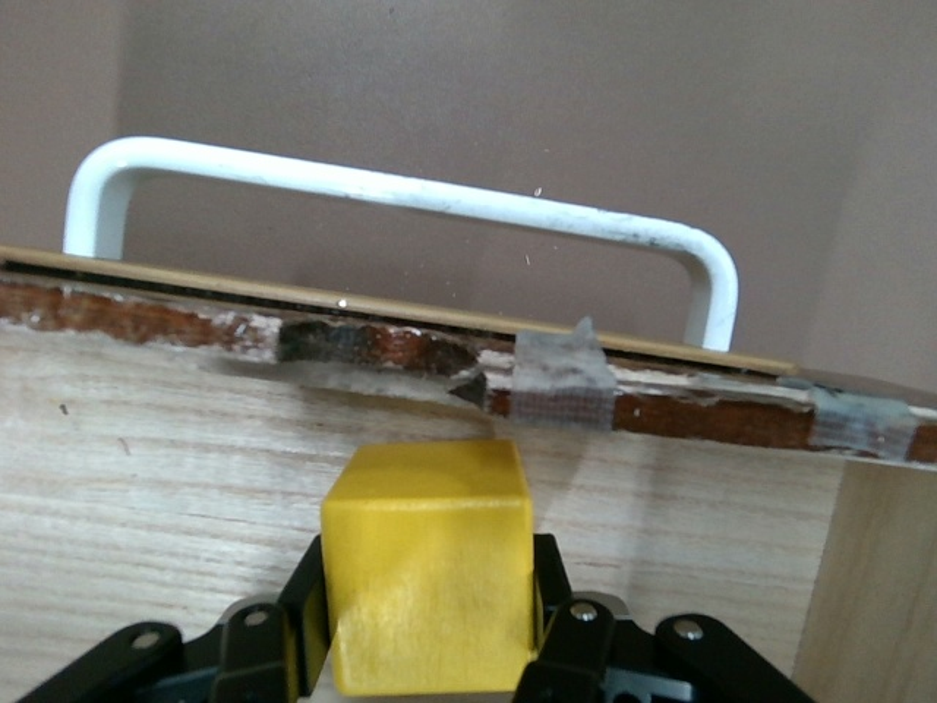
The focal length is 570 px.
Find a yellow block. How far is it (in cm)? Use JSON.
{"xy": [428, 563], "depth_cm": 13.1}
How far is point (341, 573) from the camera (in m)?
0.131
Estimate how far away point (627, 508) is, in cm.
18.5
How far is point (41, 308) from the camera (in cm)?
10.0
